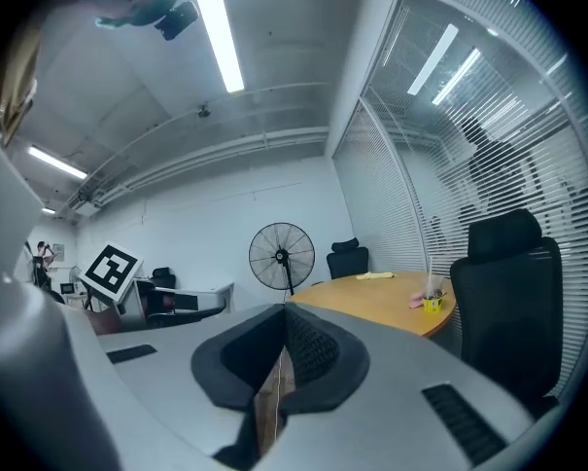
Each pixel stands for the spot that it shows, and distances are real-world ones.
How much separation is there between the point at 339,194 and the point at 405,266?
4.824 feet

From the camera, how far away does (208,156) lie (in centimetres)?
194.6

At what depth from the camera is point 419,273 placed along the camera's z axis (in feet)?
2.738

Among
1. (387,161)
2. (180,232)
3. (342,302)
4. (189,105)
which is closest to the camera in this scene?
(342,302)

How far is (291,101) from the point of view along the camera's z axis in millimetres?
1900

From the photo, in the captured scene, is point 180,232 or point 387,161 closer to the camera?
point 387,161

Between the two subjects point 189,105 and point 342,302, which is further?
point 189,105

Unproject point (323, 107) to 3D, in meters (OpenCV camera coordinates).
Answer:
(0.485, -2.012, 1.850)

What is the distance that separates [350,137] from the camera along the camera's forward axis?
5.001ft

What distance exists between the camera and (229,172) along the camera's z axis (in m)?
2.397

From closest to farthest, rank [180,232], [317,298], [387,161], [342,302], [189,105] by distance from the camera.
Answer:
[342,302], [317,298], [387,161], [189,105], [180,232]

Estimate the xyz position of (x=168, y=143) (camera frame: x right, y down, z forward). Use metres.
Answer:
(-2.313, -1.691, 1.900)

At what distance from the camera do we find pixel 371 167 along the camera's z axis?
4.331ft

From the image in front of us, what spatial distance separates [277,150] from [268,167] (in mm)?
417

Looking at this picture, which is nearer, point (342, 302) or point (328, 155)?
point (342, 302)

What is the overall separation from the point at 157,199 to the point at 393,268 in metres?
4.059

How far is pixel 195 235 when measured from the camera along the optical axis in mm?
2235

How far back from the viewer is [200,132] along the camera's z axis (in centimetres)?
194.5

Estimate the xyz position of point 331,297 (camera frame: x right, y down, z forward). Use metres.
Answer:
(0.241, 0.391, 0.886)

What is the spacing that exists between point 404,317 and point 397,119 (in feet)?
4.331

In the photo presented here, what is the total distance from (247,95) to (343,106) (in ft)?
4.763

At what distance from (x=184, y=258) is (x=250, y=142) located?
2221 millimetres

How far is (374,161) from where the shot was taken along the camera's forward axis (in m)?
1.246
